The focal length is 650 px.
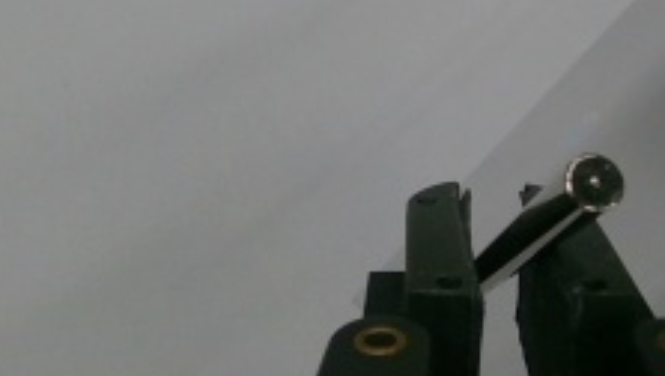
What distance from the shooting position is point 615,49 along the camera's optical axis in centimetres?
22.1

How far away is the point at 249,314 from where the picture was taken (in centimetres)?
19.5

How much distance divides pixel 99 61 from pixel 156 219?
0.068 m

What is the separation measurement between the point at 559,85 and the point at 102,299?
162mm

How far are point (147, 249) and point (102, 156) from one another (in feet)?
0.126

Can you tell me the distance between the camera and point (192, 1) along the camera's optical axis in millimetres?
252

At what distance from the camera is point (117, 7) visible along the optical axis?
25.4 centimetres

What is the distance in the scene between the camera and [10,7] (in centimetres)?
26.0

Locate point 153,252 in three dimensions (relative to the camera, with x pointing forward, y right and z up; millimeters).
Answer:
(208, -54, -20)

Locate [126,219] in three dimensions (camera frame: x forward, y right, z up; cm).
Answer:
(21.4, -6.4, -1.0)

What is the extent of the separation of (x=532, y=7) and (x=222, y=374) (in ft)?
0.543

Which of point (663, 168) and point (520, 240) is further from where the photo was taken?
point (663, 168)

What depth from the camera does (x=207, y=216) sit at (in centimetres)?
21.1

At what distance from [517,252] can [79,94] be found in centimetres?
19.3

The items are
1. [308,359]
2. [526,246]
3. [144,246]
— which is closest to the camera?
[526,246]

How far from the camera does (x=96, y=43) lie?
24.7 cm

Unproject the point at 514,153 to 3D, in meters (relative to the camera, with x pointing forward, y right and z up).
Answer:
(0.208, 0.060, 0.011)

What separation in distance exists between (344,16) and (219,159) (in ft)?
0.233

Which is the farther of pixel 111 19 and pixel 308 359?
pixel 111 19

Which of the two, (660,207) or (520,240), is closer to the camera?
(520,240)

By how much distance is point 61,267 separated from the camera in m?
0.209

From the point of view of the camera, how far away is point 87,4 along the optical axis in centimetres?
25.6

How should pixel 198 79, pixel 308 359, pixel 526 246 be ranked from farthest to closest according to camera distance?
1. pixel 198 79
2. pixel 308 359
3. pixel 526 246
